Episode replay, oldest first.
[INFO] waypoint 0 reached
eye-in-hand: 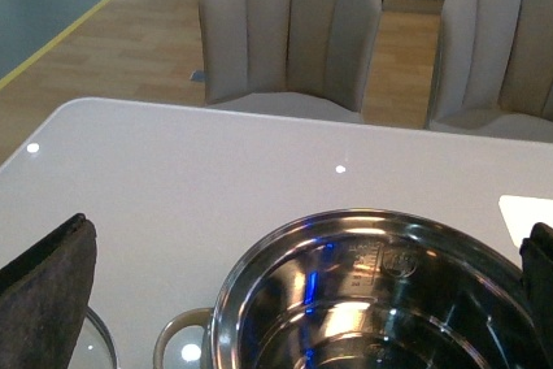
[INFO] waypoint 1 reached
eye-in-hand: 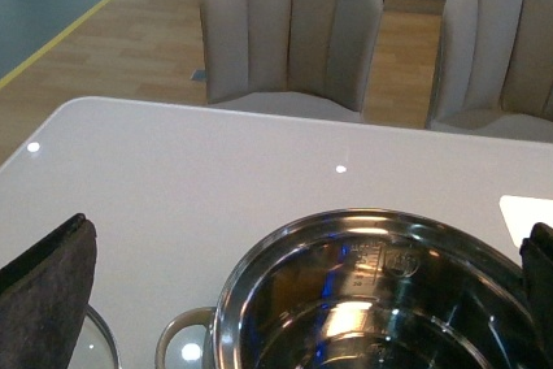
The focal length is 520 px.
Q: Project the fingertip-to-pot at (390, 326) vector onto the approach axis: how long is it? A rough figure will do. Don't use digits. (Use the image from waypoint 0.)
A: twenty centimetres
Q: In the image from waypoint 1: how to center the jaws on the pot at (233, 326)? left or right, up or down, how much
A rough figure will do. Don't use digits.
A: left by two centimetres / down by twenty-one centimetres
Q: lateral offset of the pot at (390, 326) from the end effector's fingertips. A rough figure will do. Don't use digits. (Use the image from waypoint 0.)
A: right by ten centimetres
